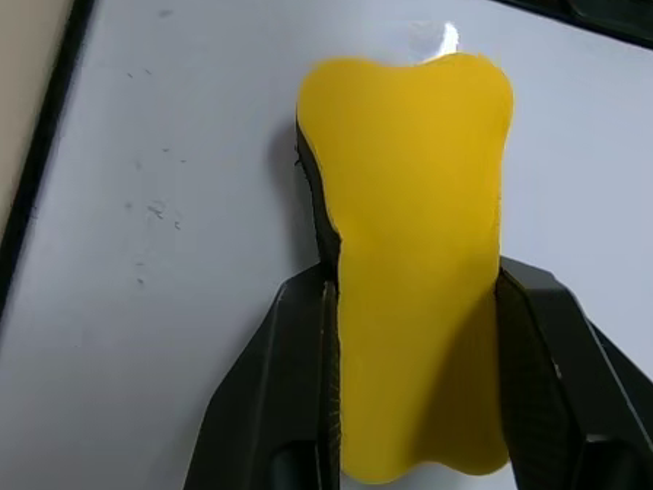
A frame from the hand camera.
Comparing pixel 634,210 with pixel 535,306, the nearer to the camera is pixel 535,306.
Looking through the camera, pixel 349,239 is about 88 mm away.
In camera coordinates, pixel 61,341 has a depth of 92 mm.
